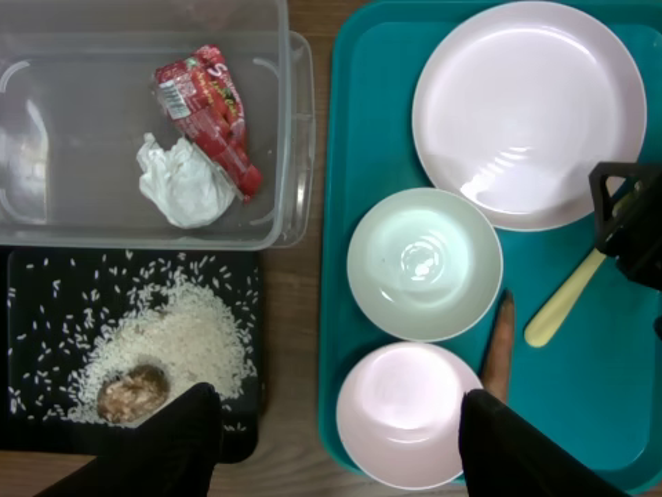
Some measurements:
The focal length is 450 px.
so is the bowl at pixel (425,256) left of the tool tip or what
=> Nope
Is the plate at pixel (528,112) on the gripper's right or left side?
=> Right
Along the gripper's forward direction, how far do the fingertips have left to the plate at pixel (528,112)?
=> 322 mm
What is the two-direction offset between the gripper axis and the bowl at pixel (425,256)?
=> Right: 71 mm / down: 101 mm
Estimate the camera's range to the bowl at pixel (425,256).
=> 383 mm
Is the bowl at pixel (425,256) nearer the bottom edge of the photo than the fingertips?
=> Nope
